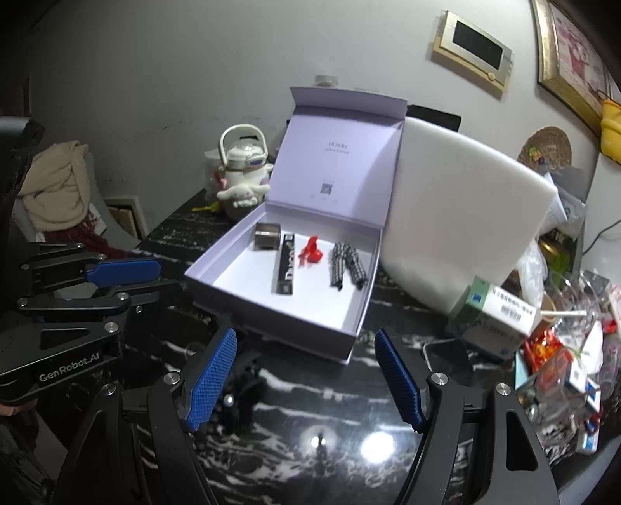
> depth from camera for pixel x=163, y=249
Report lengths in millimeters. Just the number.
404
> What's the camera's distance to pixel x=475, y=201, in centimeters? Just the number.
22
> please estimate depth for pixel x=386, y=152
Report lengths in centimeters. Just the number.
38
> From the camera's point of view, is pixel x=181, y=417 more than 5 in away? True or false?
False
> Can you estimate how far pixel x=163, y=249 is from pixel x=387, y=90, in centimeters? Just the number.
64
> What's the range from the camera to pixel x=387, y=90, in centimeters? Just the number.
46
